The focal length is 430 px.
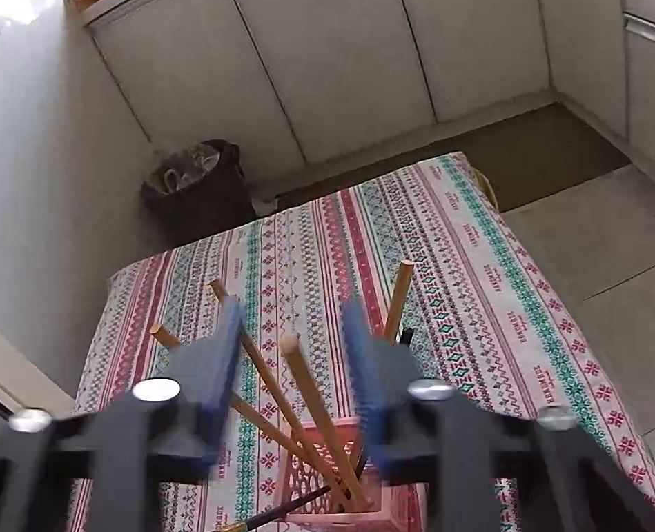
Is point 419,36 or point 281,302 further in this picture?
point 419,36

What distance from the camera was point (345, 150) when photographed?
120.8cm

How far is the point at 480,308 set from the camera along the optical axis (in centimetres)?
42.7

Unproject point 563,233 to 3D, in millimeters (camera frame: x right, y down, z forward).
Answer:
(521, -55, 836)

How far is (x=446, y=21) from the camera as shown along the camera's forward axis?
0.96 metres

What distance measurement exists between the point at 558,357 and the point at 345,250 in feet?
0.99

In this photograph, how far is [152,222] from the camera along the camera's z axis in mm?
1046

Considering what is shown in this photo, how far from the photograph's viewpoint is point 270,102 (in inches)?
42.59

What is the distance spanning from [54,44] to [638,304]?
1353 mm

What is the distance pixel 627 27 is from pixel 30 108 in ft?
4.05

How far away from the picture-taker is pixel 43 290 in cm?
60.2

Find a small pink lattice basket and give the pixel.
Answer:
(342, 494)

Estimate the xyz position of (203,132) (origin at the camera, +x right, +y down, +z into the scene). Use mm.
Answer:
(-348, -371, 1123)

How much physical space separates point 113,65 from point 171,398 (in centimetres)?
117.3

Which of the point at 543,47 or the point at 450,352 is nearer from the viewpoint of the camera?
the point at 450,352

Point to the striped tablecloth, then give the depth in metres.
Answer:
[440,273], 0.481 metres

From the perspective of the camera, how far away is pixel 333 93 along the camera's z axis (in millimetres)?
1082

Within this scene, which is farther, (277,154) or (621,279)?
(277,154)

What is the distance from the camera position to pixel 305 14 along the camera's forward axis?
0.93m
